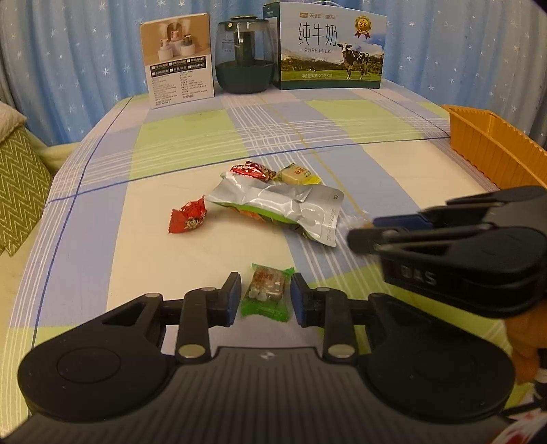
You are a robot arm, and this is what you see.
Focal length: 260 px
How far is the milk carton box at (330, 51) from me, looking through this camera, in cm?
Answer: 46.1
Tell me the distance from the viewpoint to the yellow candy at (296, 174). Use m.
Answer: 0.248
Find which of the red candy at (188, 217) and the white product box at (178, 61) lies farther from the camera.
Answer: white product box
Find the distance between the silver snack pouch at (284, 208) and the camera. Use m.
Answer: 0.200
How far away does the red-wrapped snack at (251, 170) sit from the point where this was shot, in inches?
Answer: 9.1
